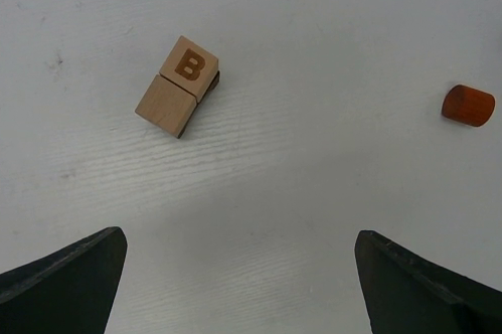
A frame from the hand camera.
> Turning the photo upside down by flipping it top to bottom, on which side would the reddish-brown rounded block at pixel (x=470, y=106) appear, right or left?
right
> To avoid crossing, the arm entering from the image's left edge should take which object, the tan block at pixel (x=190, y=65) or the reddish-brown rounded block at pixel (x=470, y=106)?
the tan block
